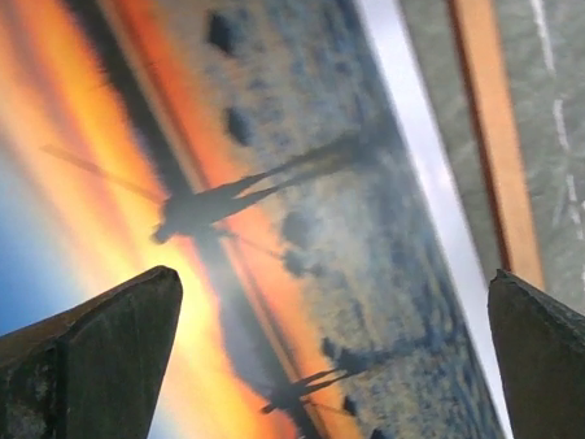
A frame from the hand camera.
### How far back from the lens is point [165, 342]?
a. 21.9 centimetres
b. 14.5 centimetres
b

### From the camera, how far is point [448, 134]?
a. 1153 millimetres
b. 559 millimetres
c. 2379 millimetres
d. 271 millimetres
d

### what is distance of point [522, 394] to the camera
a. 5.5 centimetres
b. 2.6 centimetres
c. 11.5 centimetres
c

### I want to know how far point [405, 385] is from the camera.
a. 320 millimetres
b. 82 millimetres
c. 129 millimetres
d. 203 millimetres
a

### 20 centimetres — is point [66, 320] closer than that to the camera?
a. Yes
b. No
a

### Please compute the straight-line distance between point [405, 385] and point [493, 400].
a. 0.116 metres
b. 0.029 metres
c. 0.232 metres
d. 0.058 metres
d

